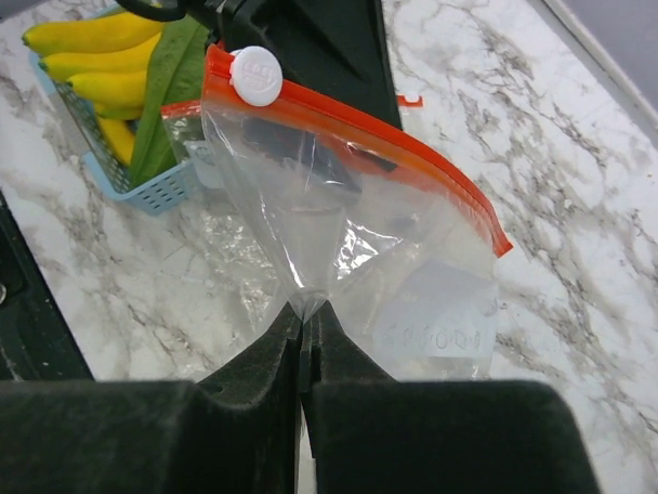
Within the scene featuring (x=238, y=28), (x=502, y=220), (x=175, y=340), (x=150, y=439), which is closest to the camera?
(x=150, y=439)

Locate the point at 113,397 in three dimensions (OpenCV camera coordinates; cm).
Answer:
(-1.7, 1.2, 3.3)

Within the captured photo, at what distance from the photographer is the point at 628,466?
436 mm

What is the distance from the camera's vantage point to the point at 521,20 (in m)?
0.570

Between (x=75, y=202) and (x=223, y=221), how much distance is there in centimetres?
17.6

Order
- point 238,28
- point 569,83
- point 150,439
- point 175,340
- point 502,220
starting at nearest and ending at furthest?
1. point 150,439
2. point 238,28
3. point 175,340
4. point 502,220
5. point 569,83

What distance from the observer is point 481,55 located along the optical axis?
55.4 centimetres

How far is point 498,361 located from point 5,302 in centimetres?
54.0

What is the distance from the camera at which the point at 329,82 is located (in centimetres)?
17.1

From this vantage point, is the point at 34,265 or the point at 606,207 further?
the point at 606,207

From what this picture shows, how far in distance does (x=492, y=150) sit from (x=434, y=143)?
0.237 feet

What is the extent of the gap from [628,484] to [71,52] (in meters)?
0.703

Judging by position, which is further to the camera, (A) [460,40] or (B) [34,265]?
(A) [460,40]

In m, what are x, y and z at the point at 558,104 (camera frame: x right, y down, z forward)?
(0.292, -0.180, 0.539)

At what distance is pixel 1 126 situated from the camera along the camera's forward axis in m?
0.512

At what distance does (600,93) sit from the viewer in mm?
545

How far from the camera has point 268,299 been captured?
1.537 feet

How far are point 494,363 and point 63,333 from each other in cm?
46.6

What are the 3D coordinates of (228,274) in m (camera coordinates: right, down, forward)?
(-0.112, 0.031, 0.474)

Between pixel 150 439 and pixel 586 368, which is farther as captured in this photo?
pixel 586 368

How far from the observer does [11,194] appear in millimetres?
491

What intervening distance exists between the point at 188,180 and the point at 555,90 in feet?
1.531

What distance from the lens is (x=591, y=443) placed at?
1.445ft
